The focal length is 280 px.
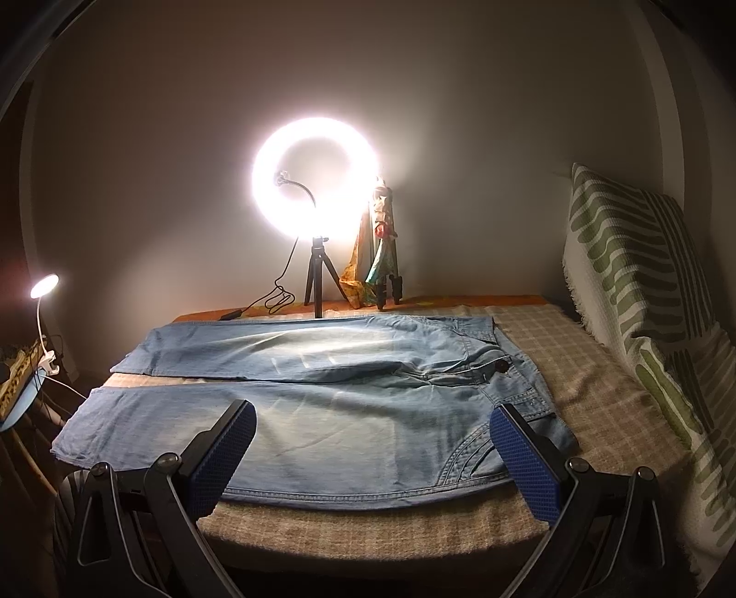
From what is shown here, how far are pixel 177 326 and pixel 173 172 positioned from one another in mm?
451

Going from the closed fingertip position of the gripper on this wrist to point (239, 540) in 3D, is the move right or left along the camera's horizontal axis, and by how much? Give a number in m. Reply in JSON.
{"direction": "left", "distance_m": 0.145}

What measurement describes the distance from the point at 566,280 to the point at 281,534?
85.8 cm

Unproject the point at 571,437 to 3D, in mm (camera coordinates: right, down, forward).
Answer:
(291, 175, 302)

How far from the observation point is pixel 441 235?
74.3 cm

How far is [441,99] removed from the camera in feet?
1.86

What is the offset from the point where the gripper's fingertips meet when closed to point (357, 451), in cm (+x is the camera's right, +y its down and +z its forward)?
(-1.5, 13.9, 20.8)

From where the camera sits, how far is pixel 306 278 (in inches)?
30.30

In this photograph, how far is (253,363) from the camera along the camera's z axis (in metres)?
0.52

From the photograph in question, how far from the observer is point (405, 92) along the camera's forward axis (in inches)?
22.00

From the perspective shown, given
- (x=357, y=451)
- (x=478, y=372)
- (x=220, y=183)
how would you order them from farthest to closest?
1. (x=220, y=183)
2. (x=478, y=372)
3. (x=357, y=451)

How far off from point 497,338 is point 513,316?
0.436 ft

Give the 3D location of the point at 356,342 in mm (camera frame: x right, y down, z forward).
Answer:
(-25, 55, 580)

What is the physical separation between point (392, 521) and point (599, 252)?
767 millimetres

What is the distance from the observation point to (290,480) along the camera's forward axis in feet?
0.96

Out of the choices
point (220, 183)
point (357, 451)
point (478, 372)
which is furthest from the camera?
point (220, 183)

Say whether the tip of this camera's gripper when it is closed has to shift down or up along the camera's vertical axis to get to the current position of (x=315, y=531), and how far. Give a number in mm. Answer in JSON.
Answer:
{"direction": "down", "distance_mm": 201}

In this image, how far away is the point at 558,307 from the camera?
681mm

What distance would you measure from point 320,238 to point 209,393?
448 mm

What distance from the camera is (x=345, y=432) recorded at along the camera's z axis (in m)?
0.37

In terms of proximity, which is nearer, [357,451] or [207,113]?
[357,451]

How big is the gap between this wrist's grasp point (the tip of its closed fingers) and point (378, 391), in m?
0.32

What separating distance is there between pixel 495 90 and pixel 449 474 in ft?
2.93

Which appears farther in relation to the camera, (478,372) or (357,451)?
(478,372)

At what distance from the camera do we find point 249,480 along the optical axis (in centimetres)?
28.5

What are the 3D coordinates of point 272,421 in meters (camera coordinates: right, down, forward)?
(-0.142, 0.156, 0.382)

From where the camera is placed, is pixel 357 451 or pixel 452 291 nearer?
pixel 357 451
